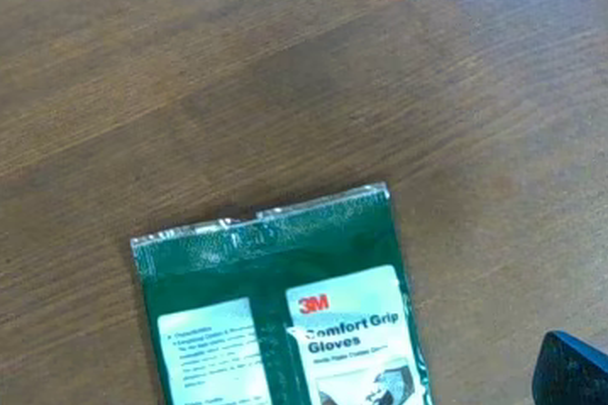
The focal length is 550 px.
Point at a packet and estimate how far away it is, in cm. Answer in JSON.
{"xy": [293, 368], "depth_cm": 28.5}
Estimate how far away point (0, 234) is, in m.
0.31
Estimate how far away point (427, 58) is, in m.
0.33
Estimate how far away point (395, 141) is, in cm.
32.1
